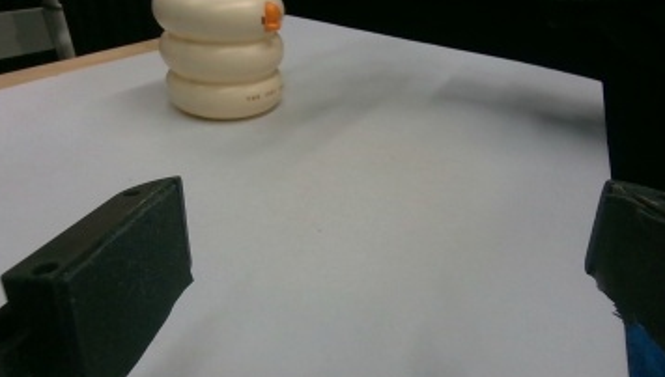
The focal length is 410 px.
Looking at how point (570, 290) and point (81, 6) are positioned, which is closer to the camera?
point (570, 290)

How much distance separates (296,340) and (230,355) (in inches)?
1.09

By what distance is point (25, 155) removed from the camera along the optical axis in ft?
0.944

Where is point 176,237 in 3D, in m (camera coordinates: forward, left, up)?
(0.090, 0.034, -0.011)

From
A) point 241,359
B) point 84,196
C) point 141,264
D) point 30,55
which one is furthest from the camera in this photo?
point 30,55

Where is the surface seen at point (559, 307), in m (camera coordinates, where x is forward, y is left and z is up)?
(0.203, -0.116, -0.061)

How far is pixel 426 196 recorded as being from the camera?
0.277 m

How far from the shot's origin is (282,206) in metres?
0.258

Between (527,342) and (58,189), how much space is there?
28.0cm

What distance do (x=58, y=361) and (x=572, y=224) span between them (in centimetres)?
28.0

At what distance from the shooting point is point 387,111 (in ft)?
1.282

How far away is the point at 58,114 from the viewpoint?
34.2 cm

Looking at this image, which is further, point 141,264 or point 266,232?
point 266,232

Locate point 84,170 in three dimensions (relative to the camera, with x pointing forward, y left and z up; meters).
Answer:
(0.277, 0.165, 0.012)

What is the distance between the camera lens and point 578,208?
27.6 centimetres

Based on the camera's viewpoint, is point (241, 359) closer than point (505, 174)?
Yes

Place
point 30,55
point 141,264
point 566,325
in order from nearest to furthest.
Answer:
point 141,264
point 566,325
point 30,55

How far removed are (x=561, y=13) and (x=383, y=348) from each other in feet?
1.100

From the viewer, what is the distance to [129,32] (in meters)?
2.338

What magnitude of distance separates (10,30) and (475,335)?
1.945 meters

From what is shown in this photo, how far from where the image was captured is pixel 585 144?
35.9 centimetres

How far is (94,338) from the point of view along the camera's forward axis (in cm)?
6.6

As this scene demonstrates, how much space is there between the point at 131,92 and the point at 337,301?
0.308 metres
